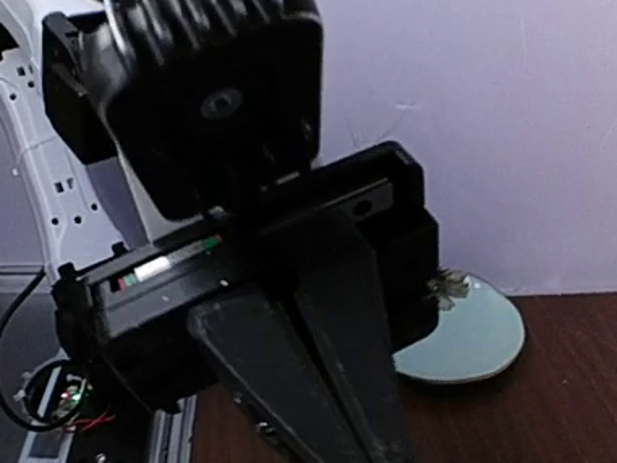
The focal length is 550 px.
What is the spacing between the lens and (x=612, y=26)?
21.65 inches

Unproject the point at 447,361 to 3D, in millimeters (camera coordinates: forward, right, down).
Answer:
(528, 139, 130)

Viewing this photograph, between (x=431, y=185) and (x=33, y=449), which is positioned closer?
(x=33, y=449)

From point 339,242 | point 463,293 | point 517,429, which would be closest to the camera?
point 339,242

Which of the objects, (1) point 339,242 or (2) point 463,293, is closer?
(1) point 339,242

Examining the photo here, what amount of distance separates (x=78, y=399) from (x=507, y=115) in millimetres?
552

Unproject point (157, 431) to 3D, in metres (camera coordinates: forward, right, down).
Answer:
(0.455, -0.136, 0.176)

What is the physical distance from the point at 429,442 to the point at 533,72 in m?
0.420

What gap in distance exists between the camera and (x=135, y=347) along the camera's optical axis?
0.128 meters

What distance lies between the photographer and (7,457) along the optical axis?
409 mm

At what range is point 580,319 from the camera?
59.9 centimetres

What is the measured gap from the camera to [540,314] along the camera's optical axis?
609mm

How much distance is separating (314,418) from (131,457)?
369mm

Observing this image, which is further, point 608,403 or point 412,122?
point 412,122

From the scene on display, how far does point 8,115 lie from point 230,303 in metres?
0.365

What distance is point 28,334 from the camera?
550 millimetres

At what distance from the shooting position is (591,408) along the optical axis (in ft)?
1.554

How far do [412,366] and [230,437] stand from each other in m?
0.188

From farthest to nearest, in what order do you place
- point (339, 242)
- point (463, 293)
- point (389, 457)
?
point (463, 293) → point (339, 242) → point (389, 457)

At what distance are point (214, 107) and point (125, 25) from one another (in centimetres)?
2.0

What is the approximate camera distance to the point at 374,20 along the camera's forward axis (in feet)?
1.794

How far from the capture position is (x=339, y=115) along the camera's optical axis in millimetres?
597

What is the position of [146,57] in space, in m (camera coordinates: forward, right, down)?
(0.070, -0.022, -0.023)
